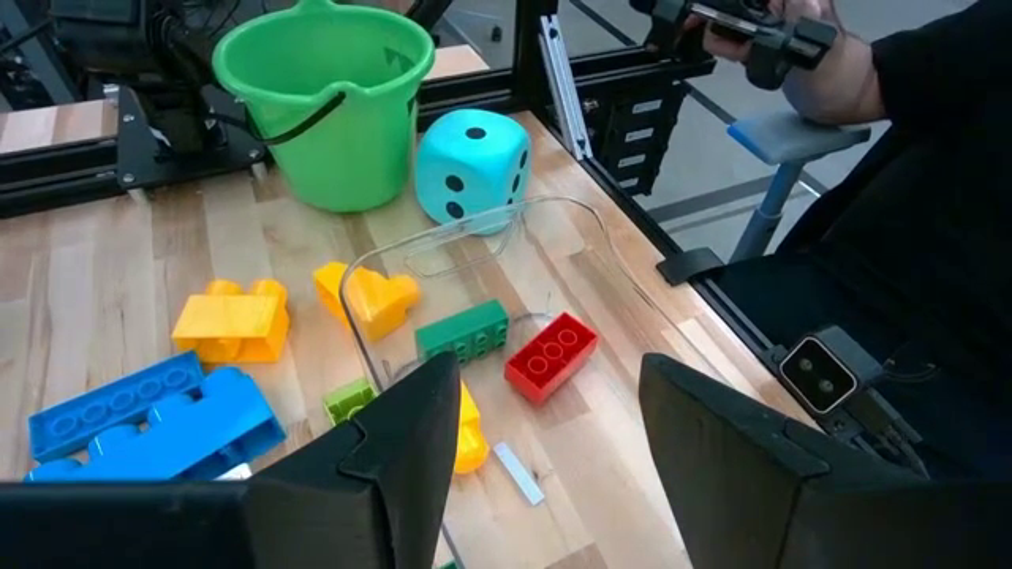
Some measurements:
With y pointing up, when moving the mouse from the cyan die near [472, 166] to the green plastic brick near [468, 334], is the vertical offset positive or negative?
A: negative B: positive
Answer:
A
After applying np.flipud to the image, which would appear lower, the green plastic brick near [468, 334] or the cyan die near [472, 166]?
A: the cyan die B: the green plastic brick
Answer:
A
